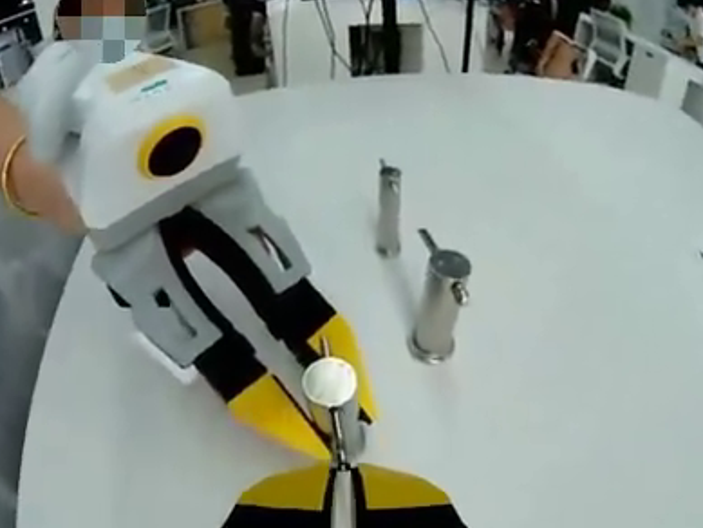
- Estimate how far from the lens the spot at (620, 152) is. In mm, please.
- 406 millimeters
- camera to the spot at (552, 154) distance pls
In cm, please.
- 38.2 centimeters
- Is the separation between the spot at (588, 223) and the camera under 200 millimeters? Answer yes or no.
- no
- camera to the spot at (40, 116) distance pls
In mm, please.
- 94 millimeters
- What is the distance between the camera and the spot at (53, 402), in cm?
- 18.2 centimeters
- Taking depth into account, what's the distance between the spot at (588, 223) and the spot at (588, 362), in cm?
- 15.1 centimeters
